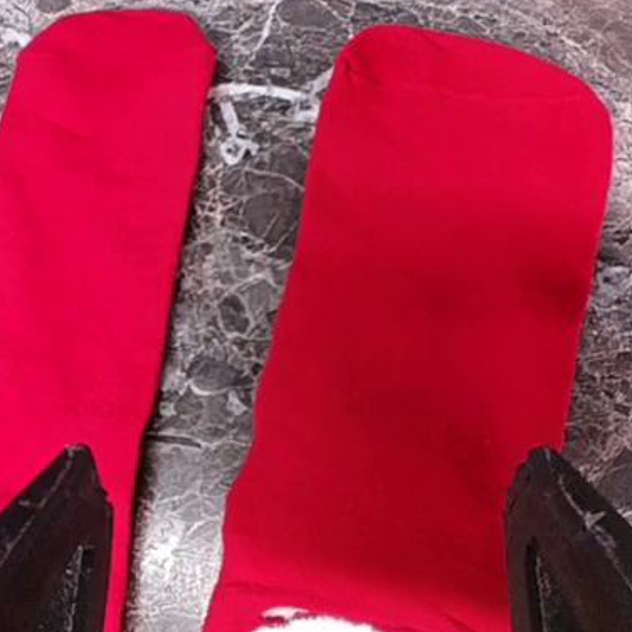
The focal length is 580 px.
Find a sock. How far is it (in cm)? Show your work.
Position in the image: (417, 373)
Edge pixels: (273, 346), (564, 415)
Size in pixels = √((564 - 273)² + (415 - 346)²) = 299 px
Physical size ≈ 7.7 cm
Distance = focal length · physical size / size in pixels = 580 · 7.7 / 299 = 14.9 cm
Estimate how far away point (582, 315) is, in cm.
13.9
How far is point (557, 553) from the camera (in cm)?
6.4
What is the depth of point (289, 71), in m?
0.165
